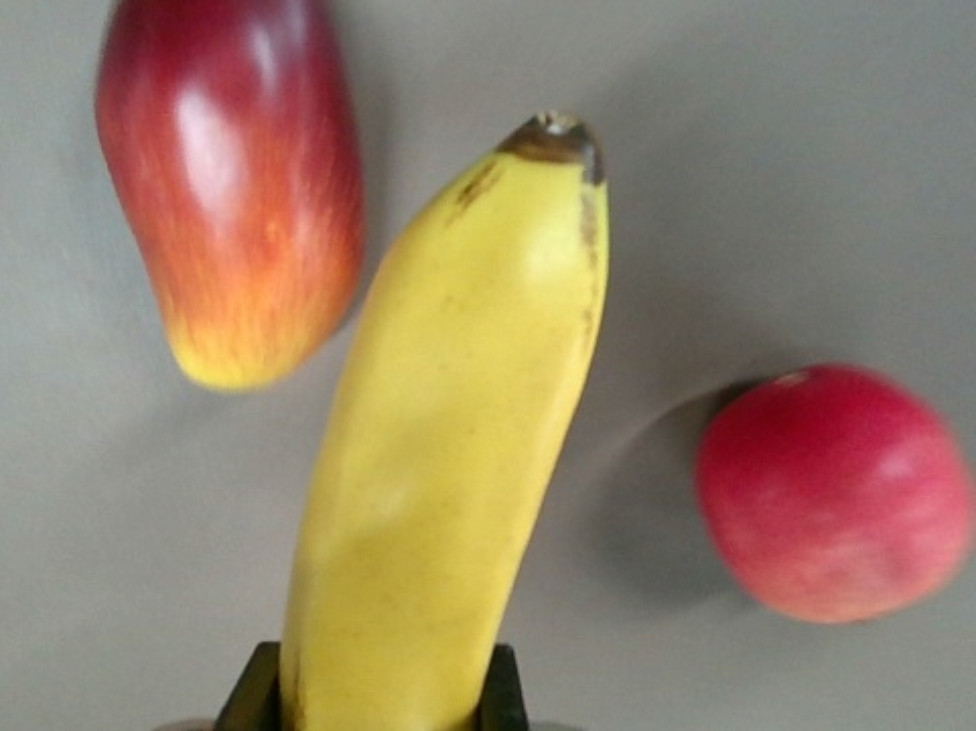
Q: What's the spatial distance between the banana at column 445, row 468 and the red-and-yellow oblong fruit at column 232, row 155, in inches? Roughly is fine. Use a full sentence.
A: As the crow flies, the banana at column 445, row 468 to the red-and-yellow oblong fruit at column 232, row 155 is 4 inches.
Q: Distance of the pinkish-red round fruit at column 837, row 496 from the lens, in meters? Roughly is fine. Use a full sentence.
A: The pinkish-red round fruit at column 837, row 496 lies at roughly 0.22 meters from the camera.
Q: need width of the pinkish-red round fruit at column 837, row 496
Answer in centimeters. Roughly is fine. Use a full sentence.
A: To fit around the pinkish-red round fruit at column 837, row 496, the fingers should spread 8 centimeters.
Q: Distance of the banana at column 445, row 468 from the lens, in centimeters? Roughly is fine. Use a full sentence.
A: The banana at column 445, row 468 is at a depth of 12 centimeters.
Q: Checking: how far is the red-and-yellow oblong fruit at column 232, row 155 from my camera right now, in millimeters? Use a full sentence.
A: Looking through the camera, the red-and-yellow oblong fruit at column 232, row 155 is about 192 millimeters away.
